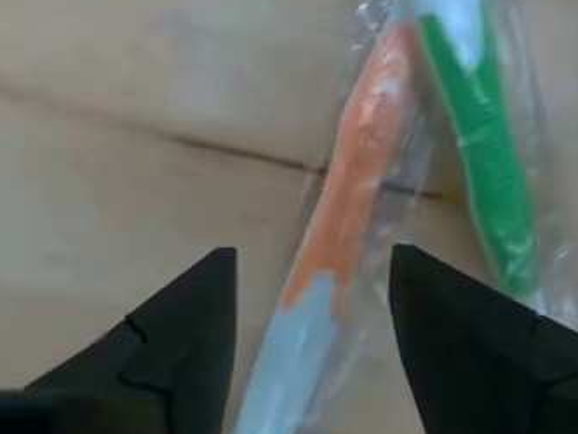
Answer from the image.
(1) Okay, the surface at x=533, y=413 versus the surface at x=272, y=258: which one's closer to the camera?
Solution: The surface at x=533, y=413
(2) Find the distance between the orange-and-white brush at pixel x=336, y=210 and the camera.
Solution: ~11.9cm
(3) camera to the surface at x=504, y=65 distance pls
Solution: ~11.0cm
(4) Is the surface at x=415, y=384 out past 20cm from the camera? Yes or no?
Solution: No
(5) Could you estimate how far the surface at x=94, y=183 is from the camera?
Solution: ~12.0cm
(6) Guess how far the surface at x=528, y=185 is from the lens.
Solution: ~11.6cm
